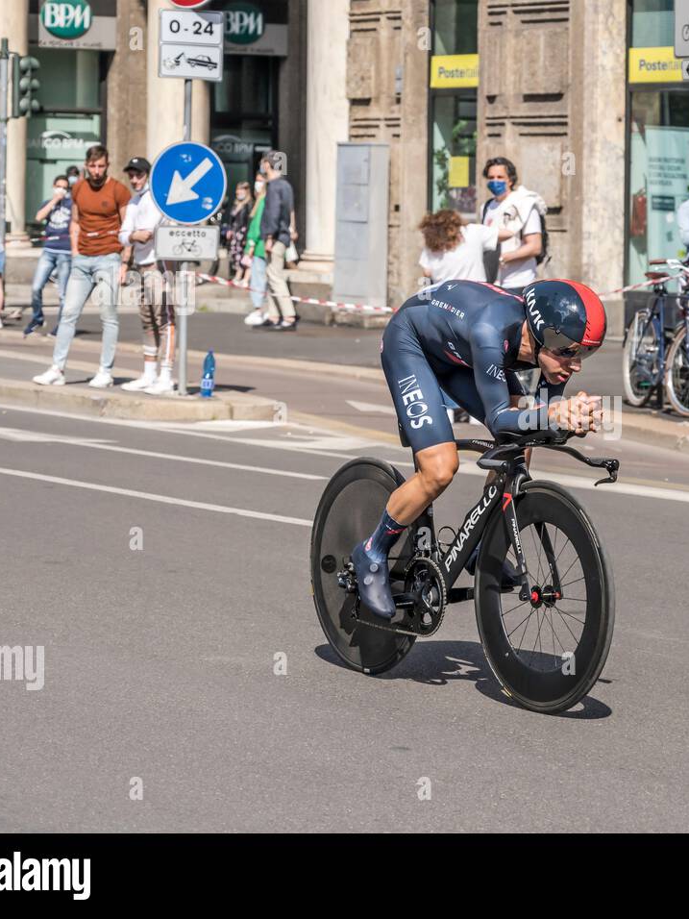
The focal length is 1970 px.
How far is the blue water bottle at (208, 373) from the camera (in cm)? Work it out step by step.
Opposite edges: (211, 349), (206, 398)
Actual size ≈ 39.3 cm
Size in the image = sqrt((211 - 206)^2 + (398 - 349)^2) = 49 px
Depth = focal length * actual size / size in the image = 1970 * 39.3 / 49 = 1580.0 cm
